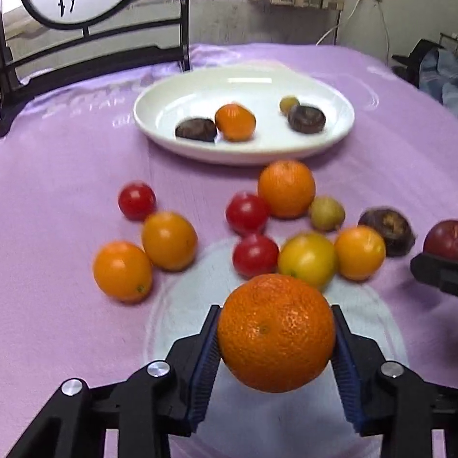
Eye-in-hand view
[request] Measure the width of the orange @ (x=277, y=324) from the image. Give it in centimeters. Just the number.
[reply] 4.1
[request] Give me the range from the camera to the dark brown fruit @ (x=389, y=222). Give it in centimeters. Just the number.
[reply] 21.0
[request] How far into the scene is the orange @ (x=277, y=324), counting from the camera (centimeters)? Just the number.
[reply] 9.4
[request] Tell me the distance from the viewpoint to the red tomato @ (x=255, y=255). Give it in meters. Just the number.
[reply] 0.183
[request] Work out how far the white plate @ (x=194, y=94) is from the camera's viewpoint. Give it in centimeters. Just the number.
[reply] 36.0
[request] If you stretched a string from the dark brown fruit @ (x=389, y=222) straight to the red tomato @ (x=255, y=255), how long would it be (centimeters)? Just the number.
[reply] 10.4
